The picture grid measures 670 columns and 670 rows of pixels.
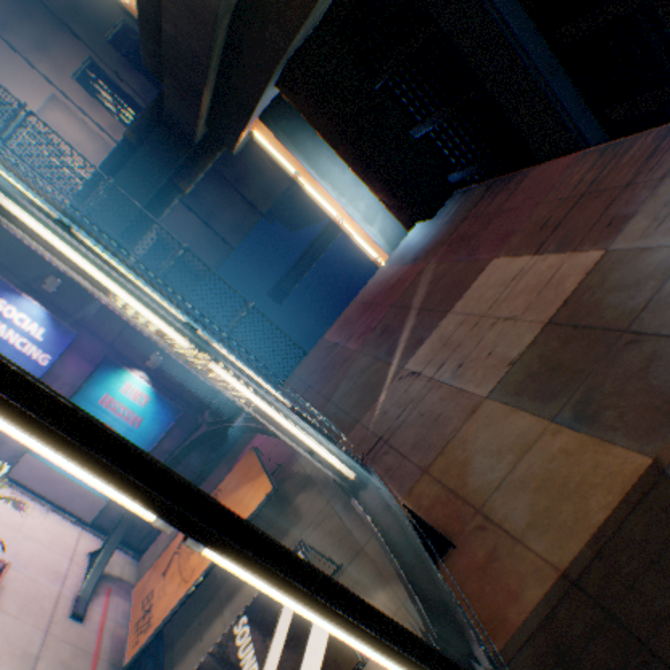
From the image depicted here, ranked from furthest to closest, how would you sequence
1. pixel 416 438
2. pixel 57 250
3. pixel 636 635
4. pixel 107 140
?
pixel 107 140
pixel 416 438
pixel 636 635
pixel 57 250

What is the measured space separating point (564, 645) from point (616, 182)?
7.89 metres

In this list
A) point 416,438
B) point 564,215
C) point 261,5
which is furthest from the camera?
point 261,5

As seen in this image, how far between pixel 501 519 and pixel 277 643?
3200 mm

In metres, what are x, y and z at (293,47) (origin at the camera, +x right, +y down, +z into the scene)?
(-1.01, -6.94, 13.69)

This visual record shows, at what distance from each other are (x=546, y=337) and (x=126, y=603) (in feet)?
40.1

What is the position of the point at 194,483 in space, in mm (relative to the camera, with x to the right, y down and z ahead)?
(-626, 667, 2215)

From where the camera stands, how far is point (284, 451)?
12.6 metres

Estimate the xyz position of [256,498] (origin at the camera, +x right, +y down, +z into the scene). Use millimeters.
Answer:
(-1510, 3181, 9616)

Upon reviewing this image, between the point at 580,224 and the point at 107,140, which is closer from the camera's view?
the point at 580,224

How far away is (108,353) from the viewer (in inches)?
576

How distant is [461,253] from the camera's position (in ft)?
41.9

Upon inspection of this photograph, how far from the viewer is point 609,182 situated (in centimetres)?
980

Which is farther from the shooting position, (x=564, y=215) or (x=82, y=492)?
(x=82, y=492)

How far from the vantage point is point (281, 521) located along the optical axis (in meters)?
10.2

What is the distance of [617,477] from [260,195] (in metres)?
33.4

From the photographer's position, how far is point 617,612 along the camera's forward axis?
5272mm

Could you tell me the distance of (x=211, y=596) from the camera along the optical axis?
33.2 feet

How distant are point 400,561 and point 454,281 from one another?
836 centimetres

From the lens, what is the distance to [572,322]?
25.3ft

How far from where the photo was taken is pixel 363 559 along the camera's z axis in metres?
7.37

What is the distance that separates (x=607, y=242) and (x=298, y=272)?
5530cm

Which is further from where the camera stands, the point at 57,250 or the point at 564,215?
the point at 564,215
